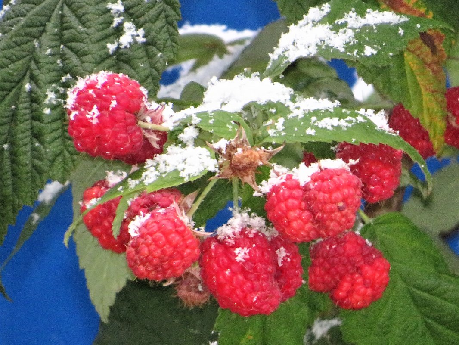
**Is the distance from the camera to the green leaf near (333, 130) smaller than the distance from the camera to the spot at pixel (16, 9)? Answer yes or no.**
yes

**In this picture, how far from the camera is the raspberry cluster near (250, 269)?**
about 17.9cm

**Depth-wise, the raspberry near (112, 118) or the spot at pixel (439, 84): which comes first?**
the raspberry near (112, 118)

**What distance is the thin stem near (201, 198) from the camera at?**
about 18.2cm

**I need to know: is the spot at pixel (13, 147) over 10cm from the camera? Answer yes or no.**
yes

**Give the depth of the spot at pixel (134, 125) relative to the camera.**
about 17.9cm

